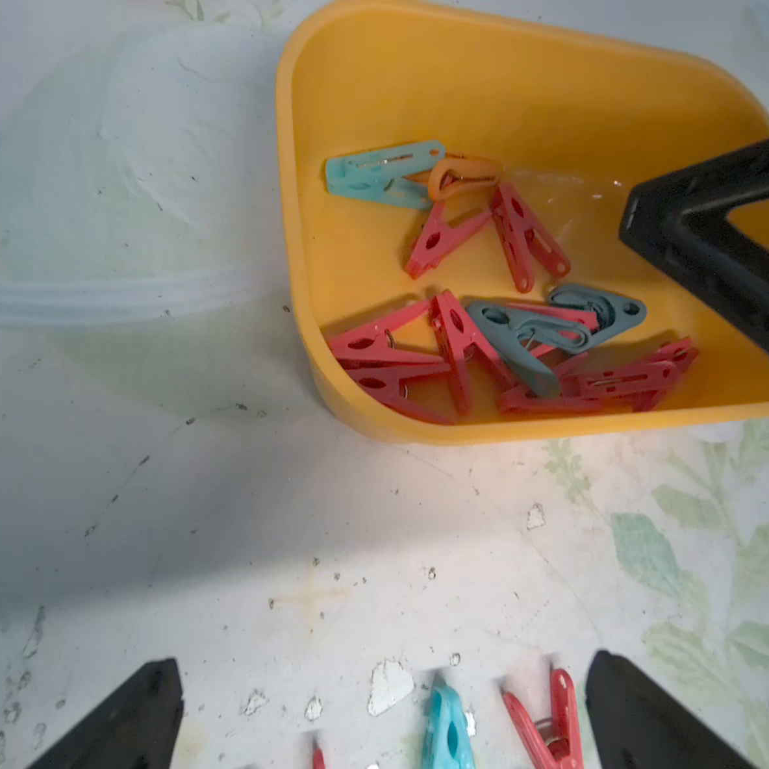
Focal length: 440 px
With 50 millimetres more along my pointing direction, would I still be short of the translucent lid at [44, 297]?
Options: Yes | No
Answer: Yes
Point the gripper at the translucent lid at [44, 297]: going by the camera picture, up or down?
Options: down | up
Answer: up
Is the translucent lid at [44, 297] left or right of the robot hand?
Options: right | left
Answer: left
